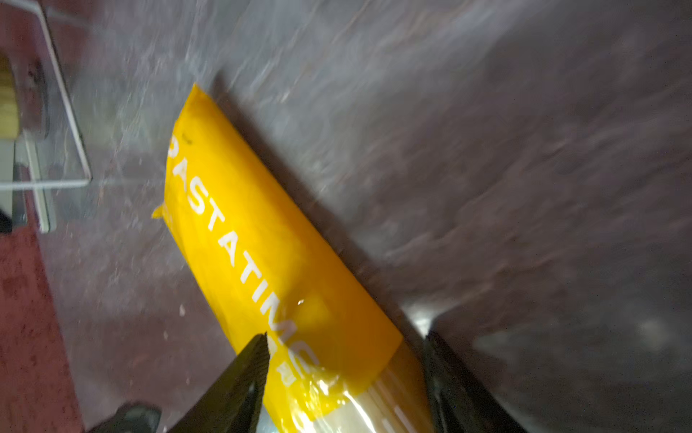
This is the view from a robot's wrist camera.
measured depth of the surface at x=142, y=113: 190 mm
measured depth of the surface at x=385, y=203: 97 mm
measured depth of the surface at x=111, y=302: 293 mm
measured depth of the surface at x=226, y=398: 64 mm
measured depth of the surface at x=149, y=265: 221 mm
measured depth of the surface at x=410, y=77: 86 mm
